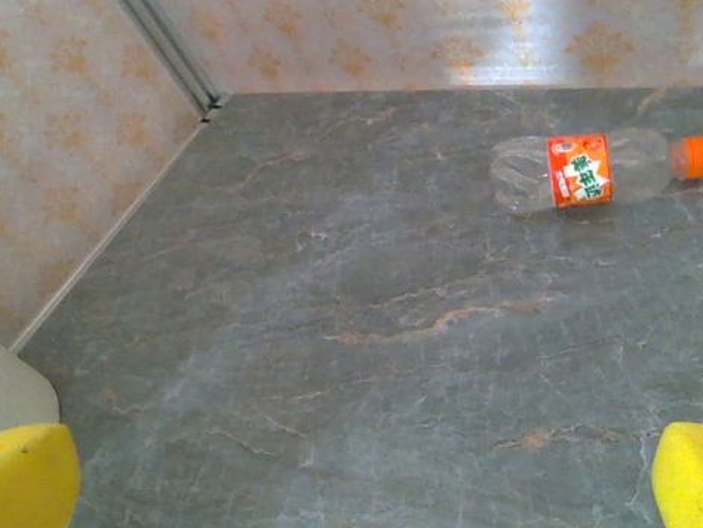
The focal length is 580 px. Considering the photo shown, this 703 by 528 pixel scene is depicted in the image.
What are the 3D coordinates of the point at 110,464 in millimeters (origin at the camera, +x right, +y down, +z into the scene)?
(-198, 164, 486)

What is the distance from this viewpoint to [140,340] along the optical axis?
56.8 cm

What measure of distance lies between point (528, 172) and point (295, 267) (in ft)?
0.749

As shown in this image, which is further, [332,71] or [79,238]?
[79,238]

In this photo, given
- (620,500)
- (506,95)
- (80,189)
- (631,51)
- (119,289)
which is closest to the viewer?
(620,500)

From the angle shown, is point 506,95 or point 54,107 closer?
point 506,95

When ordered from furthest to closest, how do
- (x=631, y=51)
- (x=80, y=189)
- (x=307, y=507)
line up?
(x=80, y=189)
(x=631, y=51)
(x=307, y=507)

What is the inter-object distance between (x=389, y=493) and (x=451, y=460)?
45 millimetres

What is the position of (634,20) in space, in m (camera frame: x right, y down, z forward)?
(0.240, -0.207, 0.474)

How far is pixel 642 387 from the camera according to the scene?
0.355 m

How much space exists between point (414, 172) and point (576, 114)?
158mm

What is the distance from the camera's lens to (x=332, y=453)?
413mm

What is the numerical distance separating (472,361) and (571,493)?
10.7cm

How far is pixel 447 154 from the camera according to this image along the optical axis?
0.557 meters

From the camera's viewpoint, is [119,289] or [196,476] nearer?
[196,476]

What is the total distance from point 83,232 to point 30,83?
196mm

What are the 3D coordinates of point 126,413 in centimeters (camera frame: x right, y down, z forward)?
(-19.6, 13.0, 51.6)

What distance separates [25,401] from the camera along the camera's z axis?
19.52 inches

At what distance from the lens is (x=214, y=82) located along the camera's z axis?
2.788ft

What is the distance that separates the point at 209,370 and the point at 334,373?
0.122 m

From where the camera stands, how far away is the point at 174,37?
0.792m

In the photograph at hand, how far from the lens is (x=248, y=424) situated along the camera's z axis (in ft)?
1.496

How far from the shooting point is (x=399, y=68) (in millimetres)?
649
